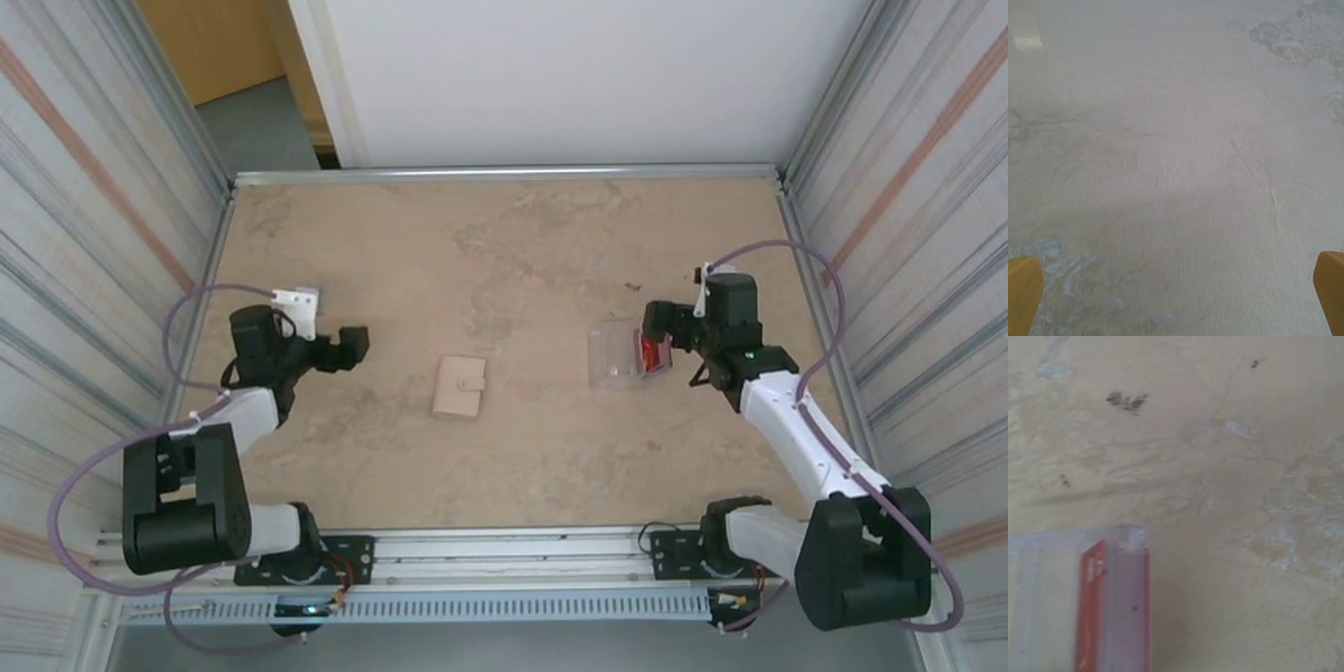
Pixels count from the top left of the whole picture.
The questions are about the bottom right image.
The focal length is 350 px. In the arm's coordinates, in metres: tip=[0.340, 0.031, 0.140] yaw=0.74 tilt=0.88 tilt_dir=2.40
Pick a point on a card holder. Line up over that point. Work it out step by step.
Card holder: at (1034, 592)
Going straight down, the gripper lands at: (1202, 605)
Error right in the picture ~ -0.106 m
Error up in the picture ~ 0.007 m
Picture right, in the arm's axes = (cos(yaw), sin(yaw)) = (cos(0.74), sin(0.74)) = (0.738, 0.674)
Picture up, in the arm's axes = (-sin(yaw), cos(yaw)) = (-0.674, 0.738)
Move = error right * picture right + error up * picture up = -0.106 * (0.738, 0.674) + 0.007 * (-0.674, 0.738) = (-0.083, -0.066) m
Target = tip + move = (0.340, 0.031) + (-0.083, -0.066) = (0.257, -0.035) m
Distance to move = sqrt((-0.083)**2 + (-0.066)**2) = 0.106 m
Lined up before the move (within 0.02 m)? 0.106 >= 0.02, so no
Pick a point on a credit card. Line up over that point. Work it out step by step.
Credit card: at (1114, 609)
Going straight down, the gripper lands at: (1202, 605)
Error right in the picture ~ -0.030 m
Error up in the picture ~ -0.003 m
Picture right, in the arm's axes = (cos(yaw), sin(yaw)) = (cos(0.74), sin(0.74)) = (0.738, 0.674)
Picture up, in the arm's axes = (-sin(yaw), cos(yaw)) = (-0.674, 0.738)
Move = error right * picture right + error up * picture up = -0.030 * (0.738, 0.674) + (-0.003) * (-0.674, 0.738) = (-0.020, -0.022) m
Target = tip + move = (0.340, 0.031) + (-0.020, -0.022) = (0.320, 0.009) m
Distance to move = sqrt((-0.020)**2 + (-0.022)**2) = 0.030 m
Lined up before the move (within 0.02 m)? 0.030 >= 0.02, so no
